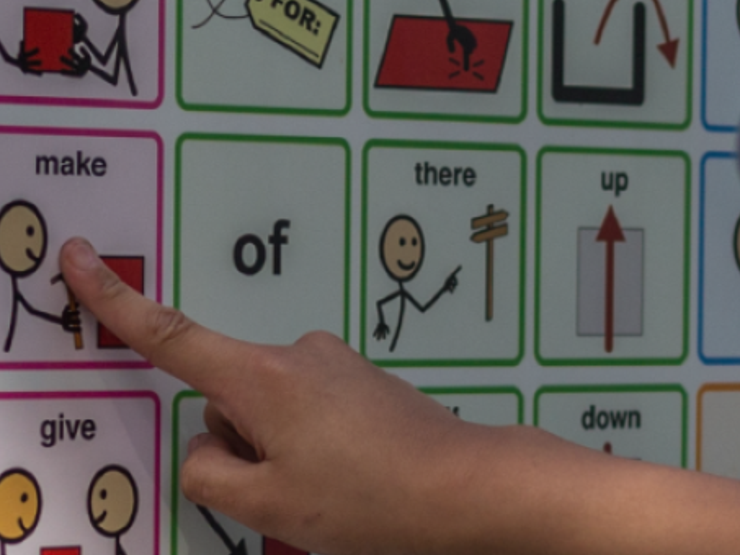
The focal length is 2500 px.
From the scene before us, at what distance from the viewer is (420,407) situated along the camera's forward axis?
3.35 ft

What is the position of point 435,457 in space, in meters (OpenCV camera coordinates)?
(0.03, 0.07, 1.00)

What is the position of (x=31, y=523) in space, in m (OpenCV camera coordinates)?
(-0.14, 0.10, 1.02)

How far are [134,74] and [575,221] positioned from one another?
0.22m

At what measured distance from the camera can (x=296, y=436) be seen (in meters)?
1.01

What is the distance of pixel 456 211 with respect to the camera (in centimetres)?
109

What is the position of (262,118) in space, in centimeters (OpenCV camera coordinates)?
(-4, -7, 105)

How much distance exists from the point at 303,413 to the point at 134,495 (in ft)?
0.28

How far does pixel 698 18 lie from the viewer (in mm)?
1135

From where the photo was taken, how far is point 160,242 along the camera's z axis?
1030 mm

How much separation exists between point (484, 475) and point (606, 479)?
0.18ft

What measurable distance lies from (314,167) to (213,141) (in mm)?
48

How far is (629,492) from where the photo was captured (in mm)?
1027

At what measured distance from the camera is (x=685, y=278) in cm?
114

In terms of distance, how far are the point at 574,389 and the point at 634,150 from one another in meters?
0.11

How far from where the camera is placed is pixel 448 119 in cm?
109

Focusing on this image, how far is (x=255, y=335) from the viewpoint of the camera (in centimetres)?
105

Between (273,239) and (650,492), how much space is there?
0.62ft
